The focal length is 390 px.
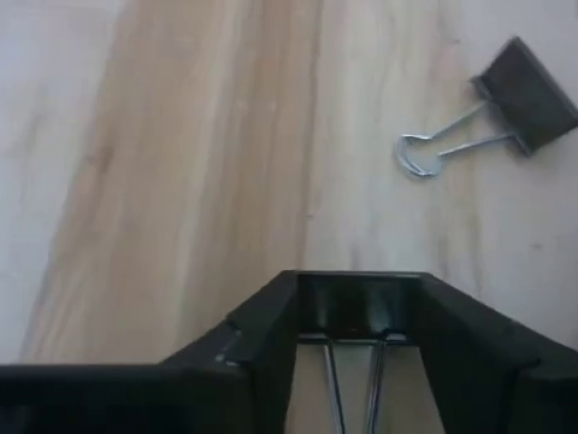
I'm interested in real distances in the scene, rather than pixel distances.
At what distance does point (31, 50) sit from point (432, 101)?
147mm

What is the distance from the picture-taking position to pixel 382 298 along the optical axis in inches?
3.94

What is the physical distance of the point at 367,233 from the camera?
118 millimetres

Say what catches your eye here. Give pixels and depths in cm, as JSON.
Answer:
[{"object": "spare clip", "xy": [530, 98], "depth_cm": 11.6}, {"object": "binder clip", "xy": [357, 316], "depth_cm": 10.2}]

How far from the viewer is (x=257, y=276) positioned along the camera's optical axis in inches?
4.60

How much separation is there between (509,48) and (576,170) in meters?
0.04

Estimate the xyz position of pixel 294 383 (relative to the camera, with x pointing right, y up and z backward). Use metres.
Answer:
(0.002, -0.046, -0.107)

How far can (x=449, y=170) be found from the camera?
12.3cm

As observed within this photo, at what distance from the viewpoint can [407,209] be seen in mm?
120

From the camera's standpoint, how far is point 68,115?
140 mm

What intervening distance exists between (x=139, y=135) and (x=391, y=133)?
8.5 centimetres

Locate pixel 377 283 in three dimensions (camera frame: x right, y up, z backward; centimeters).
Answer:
(2.3, -1.7, -10.0)

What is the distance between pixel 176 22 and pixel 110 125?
0.157ft

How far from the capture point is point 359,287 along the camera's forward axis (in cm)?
10.0

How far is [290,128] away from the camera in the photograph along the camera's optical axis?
0.433ft
